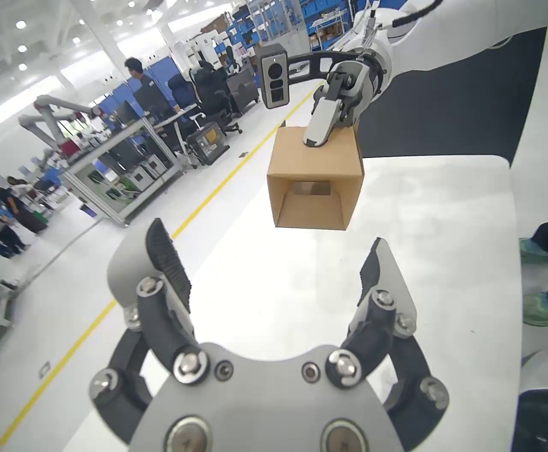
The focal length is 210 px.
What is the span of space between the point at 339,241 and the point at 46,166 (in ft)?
16.180

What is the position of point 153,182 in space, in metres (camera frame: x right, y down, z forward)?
(-1.564, -0.625, 2.780)

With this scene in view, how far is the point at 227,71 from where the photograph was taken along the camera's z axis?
3960 millimetres

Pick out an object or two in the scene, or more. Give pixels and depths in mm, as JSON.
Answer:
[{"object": "carton", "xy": [315, 172], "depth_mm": 176}]

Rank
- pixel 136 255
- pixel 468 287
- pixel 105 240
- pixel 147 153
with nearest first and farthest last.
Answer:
1. pixel 136 255
2. pixel 468 287
3. pixel 105 240
4. pixel 147 153

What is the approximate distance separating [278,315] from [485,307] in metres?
0.306

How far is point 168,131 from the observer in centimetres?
285.1

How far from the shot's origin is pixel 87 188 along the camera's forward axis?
224.0cm

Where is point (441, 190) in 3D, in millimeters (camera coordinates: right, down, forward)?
(359, -78, 403)

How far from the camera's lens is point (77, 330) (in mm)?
1627

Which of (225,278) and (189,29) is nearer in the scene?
(225,278)

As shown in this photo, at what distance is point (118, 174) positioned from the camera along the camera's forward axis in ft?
9.341

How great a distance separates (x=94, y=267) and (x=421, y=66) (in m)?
3.016

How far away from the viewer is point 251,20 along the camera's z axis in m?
4.659

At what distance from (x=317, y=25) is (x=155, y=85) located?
4878 millimetres

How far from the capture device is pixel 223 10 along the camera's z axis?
16.883 feet

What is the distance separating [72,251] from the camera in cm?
288.1

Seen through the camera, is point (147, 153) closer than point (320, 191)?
No
